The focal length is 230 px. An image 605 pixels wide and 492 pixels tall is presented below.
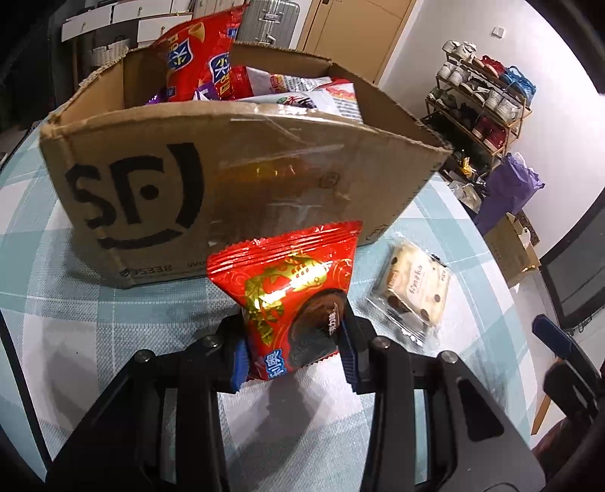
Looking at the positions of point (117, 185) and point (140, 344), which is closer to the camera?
point (117, 185)

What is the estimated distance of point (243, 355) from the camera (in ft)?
0.26

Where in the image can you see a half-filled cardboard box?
[235,189]

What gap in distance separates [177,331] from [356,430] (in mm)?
131

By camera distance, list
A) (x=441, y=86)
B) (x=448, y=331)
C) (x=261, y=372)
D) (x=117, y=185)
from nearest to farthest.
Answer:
(x=117, y=185), (x=261, y=372), (x=448, y=331), (x=441, y=86)

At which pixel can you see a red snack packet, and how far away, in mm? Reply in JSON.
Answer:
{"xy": [291, 302], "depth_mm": 82}

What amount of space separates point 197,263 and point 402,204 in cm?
15.1

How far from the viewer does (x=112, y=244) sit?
8.9 centimetres

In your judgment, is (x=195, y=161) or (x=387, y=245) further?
(x=387, y=245)

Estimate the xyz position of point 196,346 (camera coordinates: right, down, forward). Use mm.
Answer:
(-35, 37, 70)

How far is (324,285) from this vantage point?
0.288 ft

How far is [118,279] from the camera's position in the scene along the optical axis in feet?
0.38

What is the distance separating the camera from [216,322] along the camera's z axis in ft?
0.44

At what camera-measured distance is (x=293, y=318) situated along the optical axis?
85mm

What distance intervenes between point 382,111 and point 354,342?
0.19 m

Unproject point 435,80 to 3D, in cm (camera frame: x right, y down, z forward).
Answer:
(133.6, -155.1, 157.0)

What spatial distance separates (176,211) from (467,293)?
0.29m

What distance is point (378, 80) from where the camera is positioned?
210.4 cm

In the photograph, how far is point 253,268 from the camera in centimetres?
8.2
